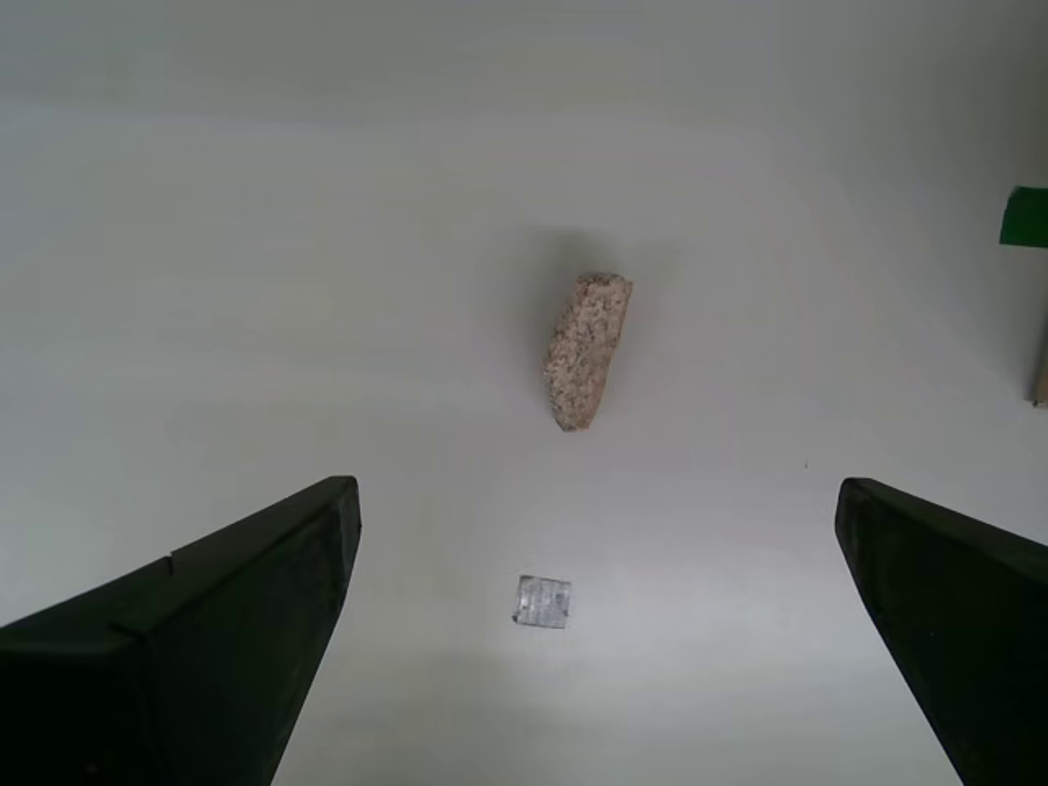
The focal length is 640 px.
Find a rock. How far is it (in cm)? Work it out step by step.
Position in the image: (587, 331)
Endpoints: (558, 425), (606, 274)
Size in the image = sqrt((606 - 558)^2 + (425 - 274)^2) = 158 px
Actual size ≈ 6.7 cm
Distance = focal length * actual size / size in the image = 640 * 6.7 / 158 = 27.1 cm
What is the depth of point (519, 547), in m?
0.30
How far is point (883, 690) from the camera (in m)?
0.32
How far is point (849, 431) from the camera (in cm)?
29.5
